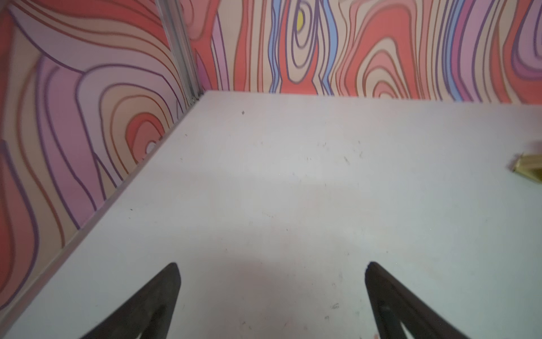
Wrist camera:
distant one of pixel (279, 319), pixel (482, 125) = pixel (482, 125)
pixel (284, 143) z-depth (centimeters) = 32.3
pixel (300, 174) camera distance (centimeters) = 27.3
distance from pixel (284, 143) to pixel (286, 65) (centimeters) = 22.7
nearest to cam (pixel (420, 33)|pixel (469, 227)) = pixel (469, 227)
